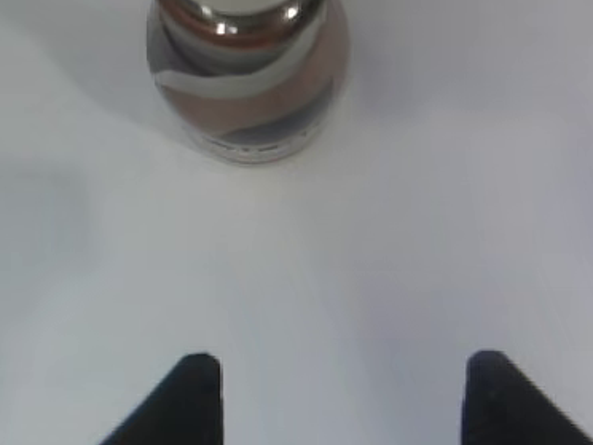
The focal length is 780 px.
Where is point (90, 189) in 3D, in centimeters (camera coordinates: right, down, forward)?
(-7.6, -1.2, 29.4)

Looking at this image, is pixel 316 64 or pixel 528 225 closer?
pixel 316 64

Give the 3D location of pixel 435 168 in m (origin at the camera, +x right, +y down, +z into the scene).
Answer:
(0.054, -0.021, 0.298)

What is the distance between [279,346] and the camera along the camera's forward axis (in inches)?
11.54

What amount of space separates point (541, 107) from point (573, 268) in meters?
0.063

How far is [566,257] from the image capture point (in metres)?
0.298

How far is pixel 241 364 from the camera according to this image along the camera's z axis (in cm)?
29.2

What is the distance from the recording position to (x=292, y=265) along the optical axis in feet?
0.967

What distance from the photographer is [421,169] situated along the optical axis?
29.8cm

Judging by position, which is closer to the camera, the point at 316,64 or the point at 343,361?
the point at 316,64

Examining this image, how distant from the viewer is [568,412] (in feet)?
0.969

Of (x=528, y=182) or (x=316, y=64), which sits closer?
(x=316, y=64)

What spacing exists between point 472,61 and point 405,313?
0.101 metres

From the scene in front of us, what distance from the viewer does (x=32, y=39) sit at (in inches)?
11.63

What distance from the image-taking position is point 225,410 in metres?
0.291

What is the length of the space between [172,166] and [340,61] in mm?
99

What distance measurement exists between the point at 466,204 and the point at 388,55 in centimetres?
6.5
